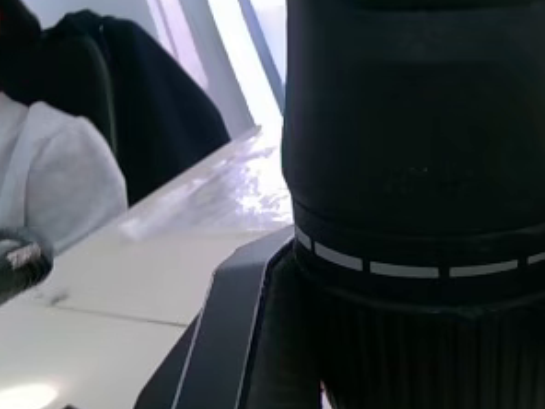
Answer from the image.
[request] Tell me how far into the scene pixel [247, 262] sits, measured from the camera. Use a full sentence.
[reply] From the look of it, pixel [247, 262] is 8.9 cm from the camera.
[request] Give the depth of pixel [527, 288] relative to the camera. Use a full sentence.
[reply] The camera depth at pixel [527, 288] is 7.4 cm.
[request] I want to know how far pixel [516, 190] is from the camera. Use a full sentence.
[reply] In this image, the depth of pixel [516, 190] is roughly 7.0 cm.
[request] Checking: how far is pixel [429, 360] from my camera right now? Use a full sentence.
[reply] The picture puts pixel [429, 360] at a depth of 7.8 cm.
